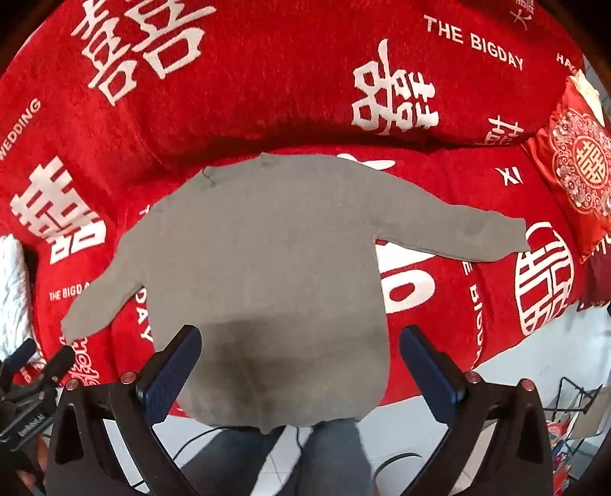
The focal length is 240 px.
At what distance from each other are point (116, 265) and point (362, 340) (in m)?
0.529

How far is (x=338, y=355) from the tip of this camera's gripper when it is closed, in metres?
0.239

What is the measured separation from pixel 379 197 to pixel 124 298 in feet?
1.769

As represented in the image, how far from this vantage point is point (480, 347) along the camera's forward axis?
33.5 cm

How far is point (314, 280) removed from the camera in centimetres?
36.0

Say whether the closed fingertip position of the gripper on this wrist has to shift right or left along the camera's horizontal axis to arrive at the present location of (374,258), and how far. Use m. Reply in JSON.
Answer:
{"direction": "right", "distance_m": 0.116}

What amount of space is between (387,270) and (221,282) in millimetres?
267

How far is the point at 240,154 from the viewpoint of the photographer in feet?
1.403

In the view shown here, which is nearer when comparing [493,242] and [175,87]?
[175,87]

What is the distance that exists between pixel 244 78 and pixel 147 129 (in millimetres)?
191

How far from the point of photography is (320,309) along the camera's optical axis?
34.9 centimetres

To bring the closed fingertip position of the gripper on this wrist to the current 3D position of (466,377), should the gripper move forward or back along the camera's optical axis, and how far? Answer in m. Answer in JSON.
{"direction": "back", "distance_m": 0.062}

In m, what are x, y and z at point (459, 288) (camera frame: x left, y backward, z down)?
(-0.285, -0.347, 0.051)

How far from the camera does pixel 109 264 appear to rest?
44.8 cm

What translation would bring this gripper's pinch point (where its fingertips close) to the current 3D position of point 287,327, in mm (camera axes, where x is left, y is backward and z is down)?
(20, -219, 66)

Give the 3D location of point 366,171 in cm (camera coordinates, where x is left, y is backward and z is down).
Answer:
(-12.4, -40.5, -16.5)

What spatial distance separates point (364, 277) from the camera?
1.158ft

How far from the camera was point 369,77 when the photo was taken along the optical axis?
0.285 metres

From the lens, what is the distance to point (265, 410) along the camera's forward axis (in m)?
0.339

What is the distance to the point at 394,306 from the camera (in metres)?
0.340

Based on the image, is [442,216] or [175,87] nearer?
[175,87]

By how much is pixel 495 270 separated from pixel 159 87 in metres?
0.685

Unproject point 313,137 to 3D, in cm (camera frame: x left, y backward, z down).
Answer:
(-2.5, -40.4, -23.3)

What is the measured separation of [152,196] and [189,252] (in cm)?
20.5
